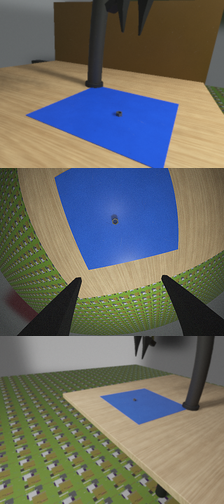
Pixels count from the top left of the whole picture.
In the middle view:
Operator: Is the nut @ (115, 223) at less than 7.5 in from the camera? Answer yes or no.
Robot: no
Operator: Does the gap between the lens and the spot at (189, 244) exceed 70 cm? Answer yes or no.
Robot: no
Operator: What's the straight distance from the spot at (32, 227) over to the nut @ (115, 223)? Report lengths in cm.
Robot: 152.8 cm
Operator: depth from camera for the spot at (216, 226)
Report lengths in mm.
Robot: 263 mm
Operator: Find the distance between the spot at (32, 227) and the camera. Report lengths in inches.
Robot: 43.6 in
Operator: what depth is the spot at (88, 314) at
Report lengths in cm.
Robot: 215.0 cm
